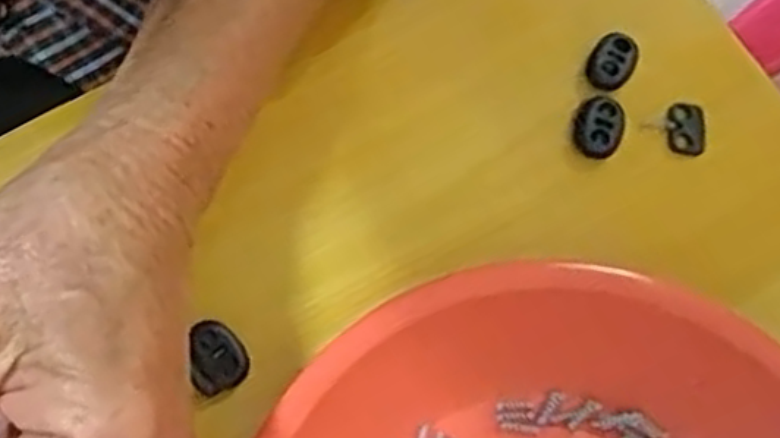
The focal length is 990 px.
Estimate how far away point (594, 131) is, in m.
0.33
